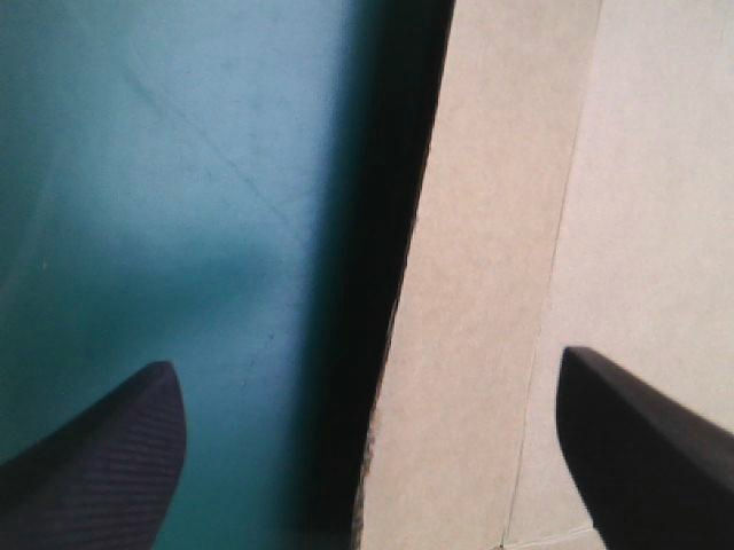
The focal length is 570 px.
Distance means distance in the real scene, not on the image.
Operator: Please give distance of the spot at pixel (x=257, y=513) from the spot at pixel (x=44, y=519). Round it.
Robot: 14 centimeters
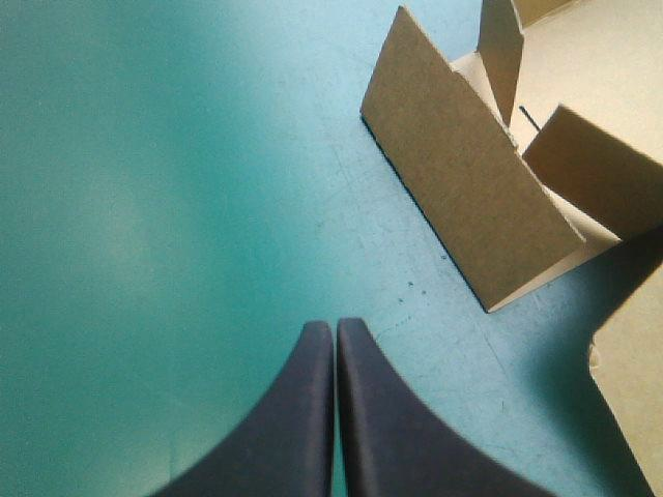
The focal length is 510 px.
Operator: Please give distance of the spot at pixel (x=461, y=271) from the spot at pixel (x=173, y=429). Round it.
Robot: 22 centimeters
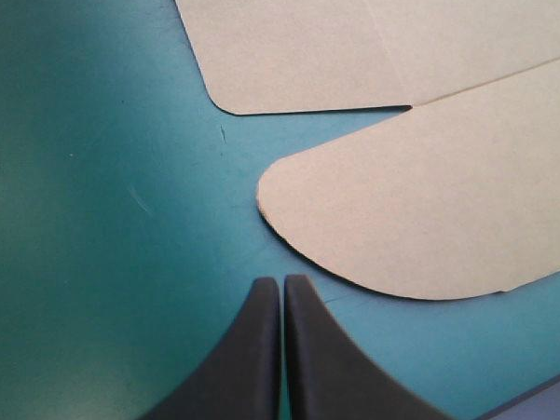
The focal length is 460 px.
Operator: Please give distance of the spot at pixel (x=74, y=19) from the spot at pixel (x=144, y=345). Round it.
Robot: 19 centimeters
